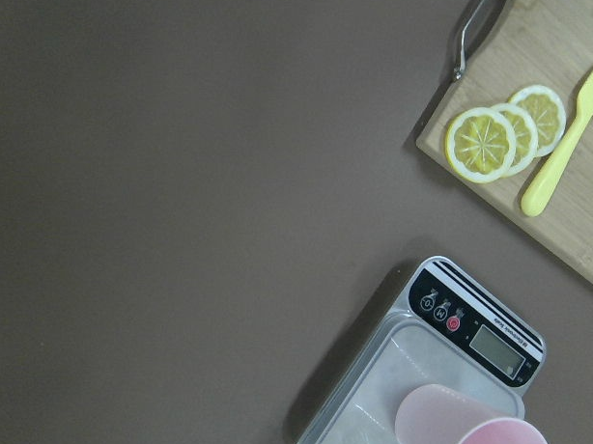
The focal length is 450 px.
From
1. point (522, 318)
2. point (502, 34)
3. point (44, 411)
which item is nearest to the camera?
point (44, 411)

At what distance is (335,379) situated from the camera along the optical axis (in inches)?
14.26

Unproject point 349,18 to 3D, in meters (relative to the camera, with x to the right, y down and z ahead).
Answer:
(0.041, -0.158, 0.351)

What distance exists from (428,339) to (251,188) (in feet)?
0.58

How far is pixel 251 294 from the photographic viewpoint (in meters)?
0.34

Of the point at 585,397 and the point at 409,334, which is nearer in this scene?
the point at 409,334

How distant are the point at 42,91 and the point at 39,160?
0.155 ft

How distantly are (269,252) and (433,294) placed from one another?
134mm

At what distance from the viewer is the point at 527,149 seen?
1.196 ft

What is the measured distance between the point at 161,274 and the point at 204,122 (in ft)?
0.38

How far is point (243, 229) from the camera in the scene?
34.0 cm

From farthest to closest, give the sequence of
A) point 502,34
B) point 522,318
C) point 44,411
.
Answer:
point 522,318 > point 502,34 > point 44,411

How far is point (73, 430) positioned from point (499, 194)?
1.224ft

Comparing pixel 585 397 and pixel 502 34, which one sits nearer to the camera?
pixel 502 34

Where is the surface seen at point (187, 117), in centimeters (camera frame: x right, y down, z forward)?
(-7.9, -7.6, 32.7)

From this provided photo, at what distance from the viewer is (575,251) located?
394 mm

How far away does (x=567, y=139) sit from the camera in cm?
37.8

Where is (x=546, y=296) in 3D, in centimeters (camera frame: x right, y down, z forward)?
(22.4, 6.7, 40.5)

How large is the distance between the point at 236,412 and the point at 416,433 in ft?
0.44

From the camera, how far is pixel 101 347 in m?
0.32

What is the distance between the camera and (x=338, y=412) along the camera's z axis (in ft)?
1.07

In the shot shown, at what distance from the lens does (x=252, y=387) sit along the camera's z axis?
0.35m

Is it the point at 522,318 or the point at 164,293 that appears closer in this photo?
the point at 164,293
